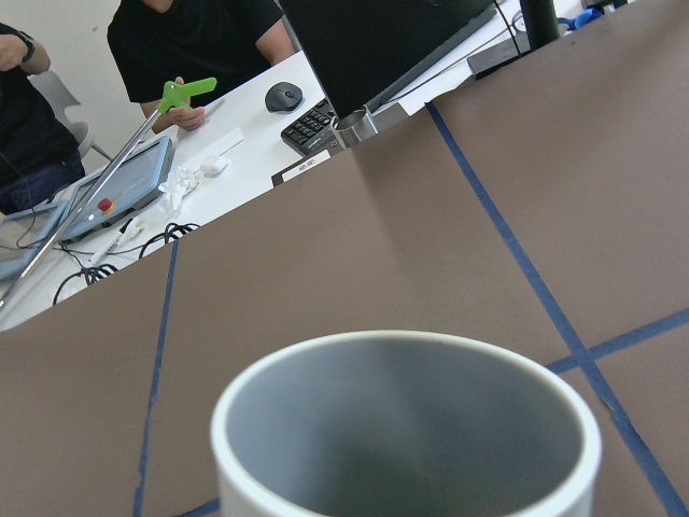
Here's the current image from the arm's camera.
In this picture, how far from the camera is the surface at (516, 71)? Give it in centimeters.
60.6cm

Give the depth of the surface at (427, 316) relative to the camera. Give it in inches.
17.2in

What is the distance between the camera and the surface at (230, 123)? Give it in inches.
45.5in

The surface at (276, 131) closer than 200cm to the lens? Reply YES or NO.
YES

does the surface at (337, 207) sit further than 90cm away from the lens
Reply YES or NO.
NO

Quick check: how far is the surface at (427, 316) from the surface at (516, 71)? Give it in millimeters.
352mm

